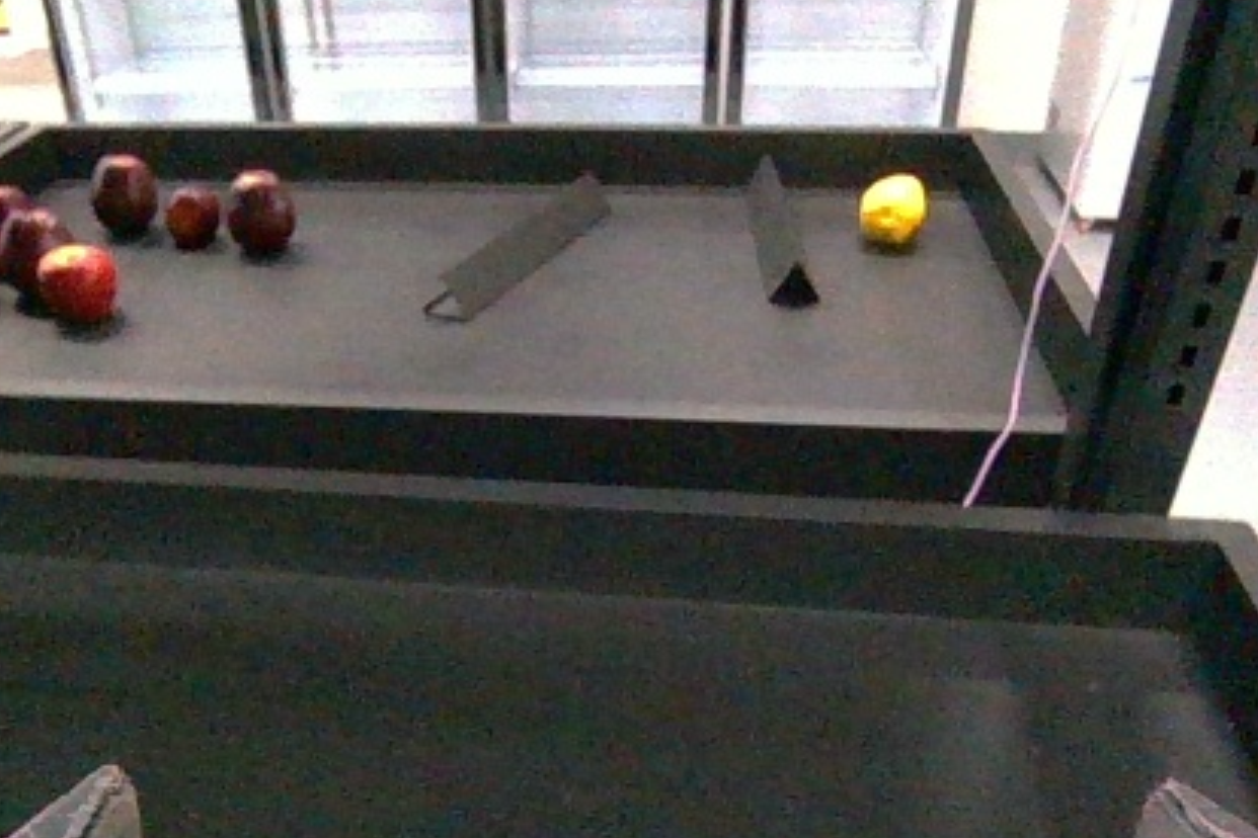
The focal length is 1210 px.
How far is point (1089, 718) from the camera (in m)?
0.70
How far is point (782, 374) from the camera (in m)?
1.05
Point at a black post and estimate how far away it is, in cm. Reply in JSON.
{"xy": [1235, 144], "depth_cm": 62.4}
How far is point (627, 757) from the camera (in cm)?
67.7
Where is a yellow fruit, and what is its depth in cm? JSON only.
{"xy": [894, 207], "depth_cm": 128.0}
